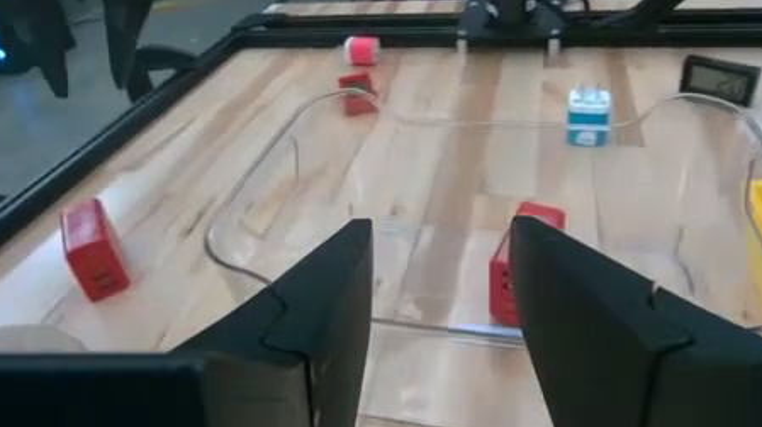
### Roughly how long would you say the red block at 90,239 is? Use m.
Roughly 0.068m.

### Which would the camera see as farther away: the red block at 90,239 or the white-and-blue cube?
The white-and-blue cube lies farther out.

